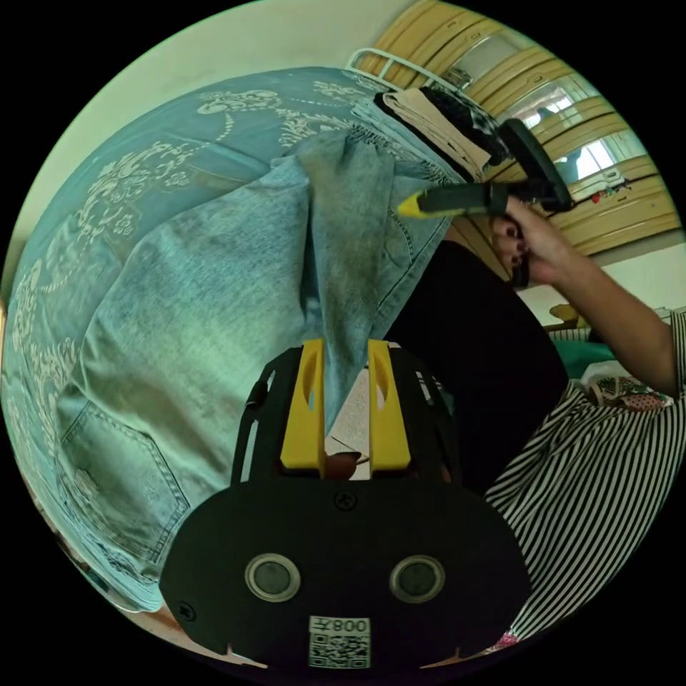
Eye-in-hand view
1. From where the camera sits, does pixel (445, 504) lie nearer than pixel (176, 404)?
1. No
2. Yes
2. Yes
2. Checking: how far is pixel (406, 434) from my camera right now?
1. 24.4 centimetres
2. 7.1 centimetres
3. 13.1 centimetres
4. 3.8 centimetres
2. 7.1 centimetres
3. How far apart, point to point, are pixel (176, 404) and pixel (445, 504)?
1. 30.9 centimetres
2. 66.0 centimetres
1. 30.9 centimetres
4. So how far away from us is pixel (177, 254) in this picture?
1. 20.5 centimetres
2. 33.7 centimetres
1. 20.5 centimetres
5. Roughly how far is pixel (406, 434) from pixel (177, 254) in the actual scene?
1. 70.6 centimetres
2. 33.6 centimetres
2. 33.6 centimetres
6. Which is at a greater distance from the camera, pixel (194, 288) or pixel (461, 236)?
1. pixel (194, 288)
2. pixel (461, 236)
2. pixel (461, 236)
